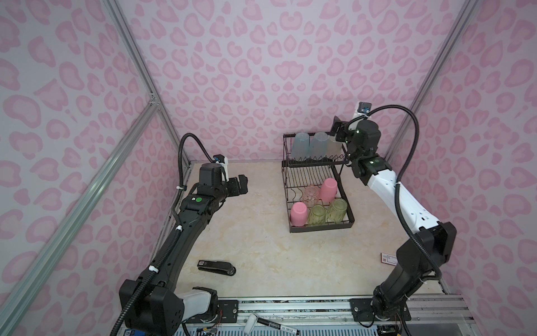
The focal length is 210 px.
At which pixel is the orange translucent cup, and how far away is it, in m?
(311, 193), 1.017 m
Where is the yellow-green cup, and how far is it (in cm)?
(335, 148), 95.0 cm
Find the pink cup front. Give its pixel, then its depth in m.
(299, 210), 0.876 m
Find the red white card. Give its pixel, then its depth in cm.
(392, 260), 85.8 cm
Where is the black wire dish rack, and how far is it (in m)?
(316, 192), 1.039 m
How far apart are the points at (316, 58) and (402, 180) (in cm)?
78.1
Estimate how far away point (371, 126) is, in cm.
58.0
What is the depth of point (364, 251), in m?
0.898
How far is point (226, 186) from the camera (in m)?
0.681
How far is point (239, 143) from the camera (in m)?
1.167
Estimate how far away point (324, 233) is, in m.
0.936
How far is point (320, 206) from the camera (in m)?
0.906
